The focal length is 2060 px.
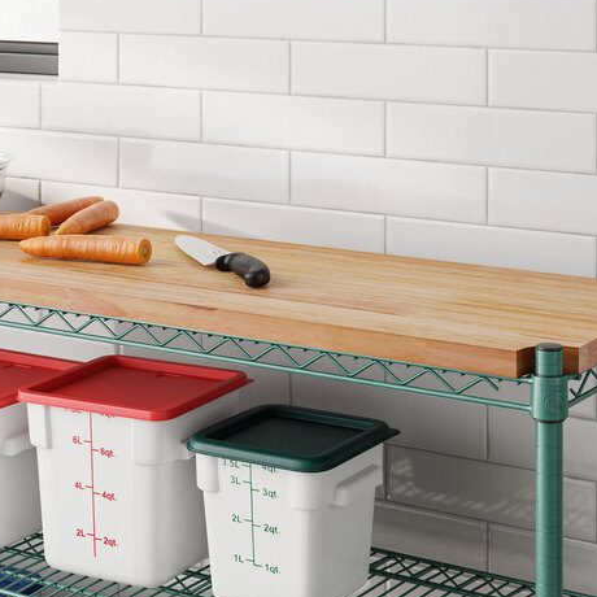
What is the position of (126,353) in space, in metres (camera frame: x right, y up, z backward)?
(-0.35, -0.11, -4.23)

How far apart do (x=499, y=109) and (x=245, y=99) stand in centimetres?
59

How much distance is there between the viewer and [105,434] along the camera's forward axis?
3330mm

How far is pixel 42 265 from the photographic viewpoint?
132 inches

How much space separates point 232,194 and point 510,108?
703mm

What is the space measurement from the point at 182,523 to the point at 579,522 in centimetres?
67

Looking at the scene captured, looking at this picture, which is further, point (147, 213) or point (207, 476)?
point (147, 213)

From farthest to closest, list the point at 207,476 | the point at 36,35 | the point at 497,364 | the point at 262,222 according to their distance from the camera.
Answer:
1. the point at 36,35
2. the point at 262,222
3. the point at 207,476
4. the point at 497,364

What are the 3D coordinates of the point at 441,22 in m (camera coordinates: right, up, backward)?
(0.24, 0.46, -3.42)

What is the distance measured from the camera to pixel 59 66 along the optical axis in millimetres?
4151

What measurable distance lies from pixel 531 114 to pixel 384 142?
335mm

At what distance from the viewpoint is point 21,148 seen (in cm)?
424

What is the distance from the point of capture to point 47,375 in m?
3.80

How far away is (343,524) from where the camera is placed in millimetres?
3217

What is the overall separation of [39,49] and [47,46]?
0.02m

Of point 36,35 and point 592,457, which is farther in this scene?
point 36,35

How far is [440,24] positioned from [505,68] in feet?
0.49

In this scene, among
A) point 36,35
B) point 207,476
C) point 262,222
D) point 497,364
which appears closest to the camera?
point 497,364

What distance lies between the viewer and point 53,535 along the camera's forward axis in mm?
3488

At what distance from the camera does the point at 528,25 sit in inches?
130

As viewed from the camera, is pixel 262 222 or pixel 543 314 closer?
pixel 543 314

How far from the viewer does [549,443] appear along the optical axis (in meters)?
2.52

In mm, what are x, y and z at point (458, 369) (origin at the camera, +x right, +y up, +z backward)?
(200, -88, -2567)
